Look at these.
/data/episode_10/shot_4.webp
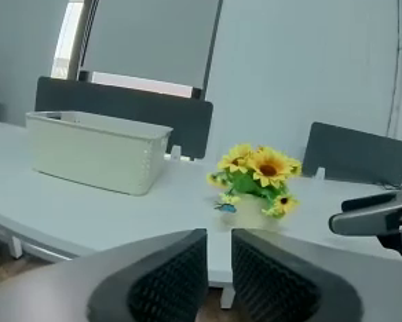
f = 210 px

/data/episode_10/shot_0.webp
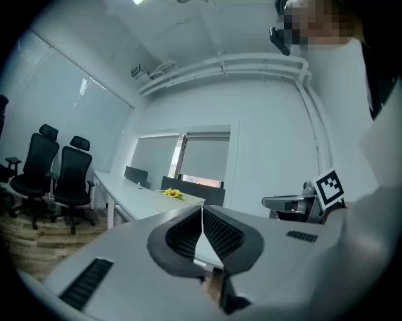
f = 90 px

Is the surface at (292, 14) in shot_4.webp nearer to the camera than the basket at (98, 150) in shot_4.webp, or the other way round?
The basket at (98, 150) in shot_4.webp sits closer.

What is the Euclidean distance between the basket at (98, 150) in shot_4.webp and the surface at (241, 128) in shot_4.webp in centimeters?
Straight line: 62.7 cm.

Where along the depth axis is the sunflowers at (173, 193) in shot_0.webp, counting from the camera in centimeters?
About 72.5 cm from the camera.

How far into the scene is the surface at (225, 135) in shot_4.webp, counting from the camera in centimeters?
Roughly 90.8 cm from the viewpoint.

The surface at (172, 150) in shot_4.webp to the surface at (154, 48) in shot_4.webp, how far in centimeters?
Just about 56.9 cm.

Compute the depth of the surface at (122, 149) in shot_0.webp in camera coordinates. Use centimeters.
Roughly 171.8 cm from the viewpoint.

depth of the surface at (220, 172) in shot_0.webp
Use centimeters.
118.1 cm or so.

